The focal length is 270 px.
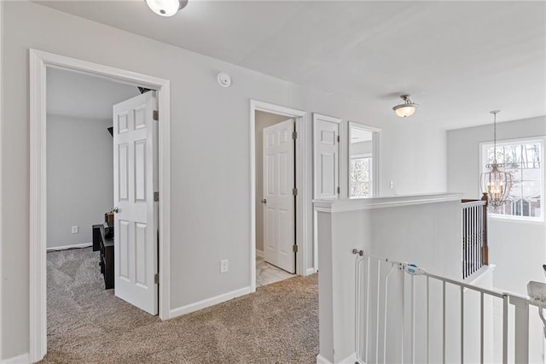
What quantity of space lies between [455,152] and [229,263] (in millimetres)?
5697

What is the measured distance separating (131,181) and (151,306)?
1165mm

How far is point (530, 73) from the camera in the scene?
2961 mm

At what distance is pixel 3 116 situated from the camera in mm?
1695

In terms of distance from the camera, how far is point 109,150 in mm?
5480

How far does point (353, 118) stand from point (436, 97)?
1.20 meters

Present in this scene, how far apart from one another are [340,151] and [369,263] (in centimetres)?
210

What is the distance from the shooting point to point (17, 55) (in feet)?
5.72

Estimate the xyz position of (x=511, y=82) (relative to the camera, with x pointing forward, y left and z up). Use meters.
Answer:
(3.24, -2.91, 1.21)

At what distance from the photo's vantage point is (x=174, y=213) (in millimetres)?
2355

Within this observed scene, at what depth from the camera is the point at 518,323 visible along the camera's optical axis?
4.00 feet

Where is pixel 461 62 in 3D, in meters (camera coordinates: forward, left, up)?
(2.73, -1.94, 1.22)

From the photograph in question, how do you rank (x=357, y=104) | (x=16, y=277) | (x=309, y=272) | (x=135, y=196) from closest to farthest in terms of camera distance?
(x=16, y=277), (x=135, y=196), (x=309, y=272), (x=357, y=104)

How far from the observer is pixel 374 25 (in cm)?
205

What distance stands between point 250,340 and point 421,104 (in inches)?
162

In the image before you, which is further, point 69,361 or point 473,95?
point 473,95

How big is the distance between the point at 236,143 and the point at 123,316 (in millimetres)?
1907

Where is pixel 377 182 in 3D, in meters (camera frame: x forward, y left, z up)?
(4.41, -1.73, -0.01)

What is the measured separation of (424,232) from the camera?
105 inches

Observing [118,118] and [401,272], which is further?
[118,118]

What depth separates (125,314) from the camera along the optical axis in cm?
241

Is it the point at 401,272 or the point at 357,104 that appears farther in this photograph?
the point at 357,104

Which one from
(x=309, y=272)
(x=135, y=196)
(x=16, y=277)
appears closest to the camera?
(x=16, y=277)
